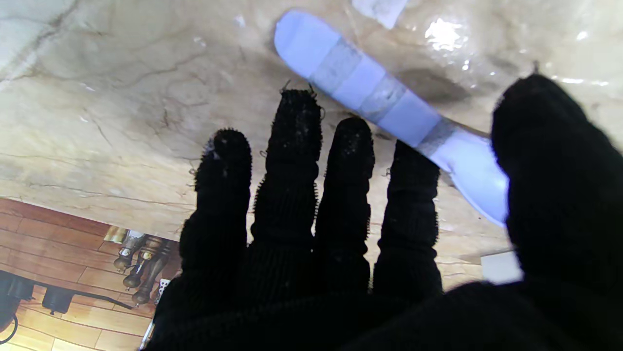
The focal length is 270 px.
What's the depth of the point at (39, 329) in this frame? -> Roughly 17 inches.
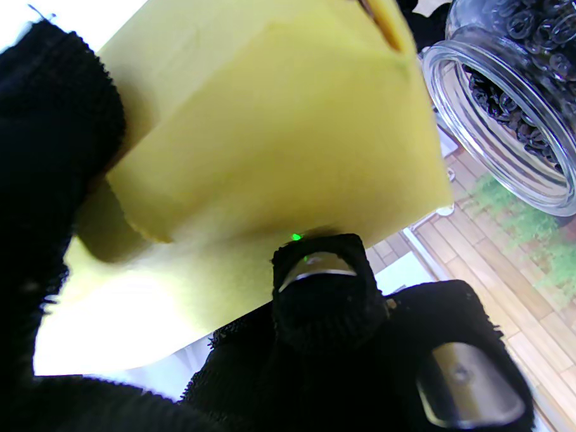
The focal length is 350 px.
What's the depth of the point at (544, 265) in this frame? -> Roughly 21 inches.
